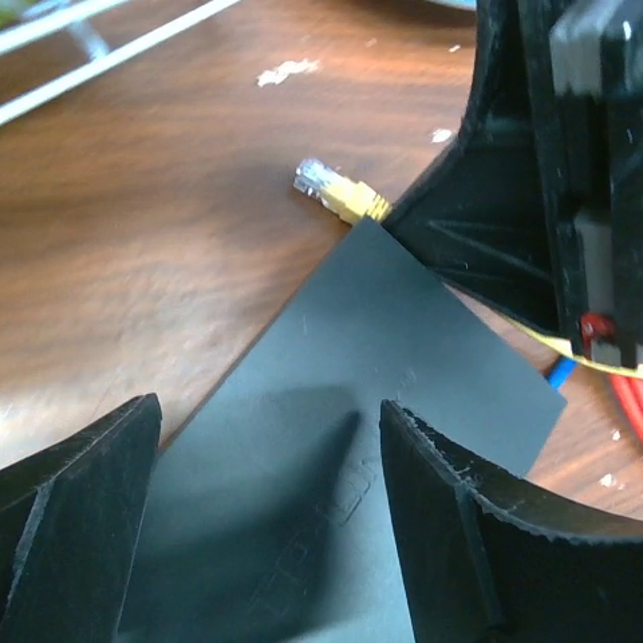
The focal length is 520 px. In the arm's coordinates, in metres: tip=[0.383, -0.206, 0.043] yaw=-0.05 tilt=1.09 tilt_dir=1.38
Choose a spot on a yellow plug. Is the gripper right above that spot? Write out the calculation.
Yellow plug: at (347, 197)
Where the gripper would land: (263, 413)
Error right in the image ≈ 0.031 m
Error up in the image ≈ 0.078 m
Image right, in the arm's axes = (cos(yaw), sin(yaw)) = (cos(-0.05), sin(-0.05)) = (0.999, -0.050)
Image up, in the arm's axes = (-sin(yaw), cos(yaw)) = (0.050, 0.999)
Move = error right × image right + error up × image up = 0.031 × (0.999, -0.050) + 0.078 × (0.050, 0.999) = (0.035, 0.076) m
Goal = tip + move = (0.383, -0.206) + (0.035, 0.076) = (0.418, -0.130) m
Distance to move = √(0.035² + 0.076²) = 0.084 m
Lined up (within 0.02 m)? 0.084 ≥ 0.02, so no
